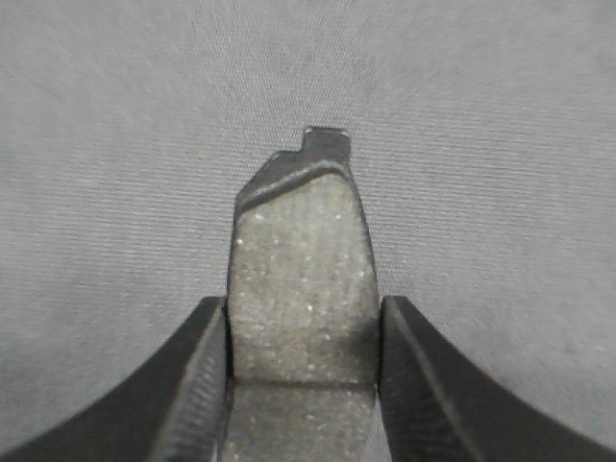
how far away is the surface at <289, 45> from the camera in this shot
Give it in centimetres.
It's roughly 28.3 cm from the lens.
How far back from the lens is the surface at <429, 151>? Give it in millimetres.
Approximately 274 mm.
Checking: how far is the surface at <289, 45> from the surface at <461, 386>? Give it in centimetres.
~24.1 cm
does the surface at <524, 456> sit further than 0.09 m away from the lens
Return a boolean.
False
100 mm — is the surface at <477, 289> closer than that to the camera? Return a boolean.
False
